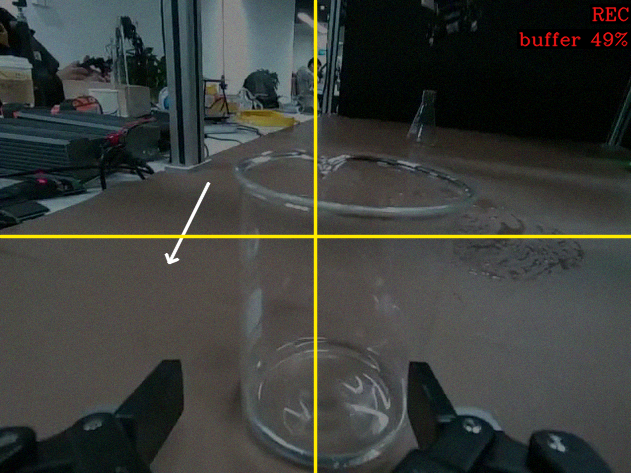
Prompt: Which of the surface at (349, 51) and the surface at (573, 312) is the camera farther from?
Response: surface at (349, 51)

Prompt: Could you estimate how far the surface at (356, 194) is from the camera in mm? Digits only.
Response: 201

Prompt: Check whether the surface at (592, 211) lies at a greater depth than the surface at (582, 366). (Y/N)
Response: Y

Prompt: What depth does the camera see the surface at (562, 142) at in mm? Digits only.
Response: 1440

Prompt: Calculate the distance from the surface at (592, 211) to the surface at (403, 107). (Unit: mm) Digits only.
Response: 1171

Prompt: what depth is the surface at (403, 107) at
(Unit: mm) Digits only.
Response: 1620

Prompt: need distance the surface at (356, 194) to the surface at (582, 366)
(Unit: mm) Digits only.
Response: 181

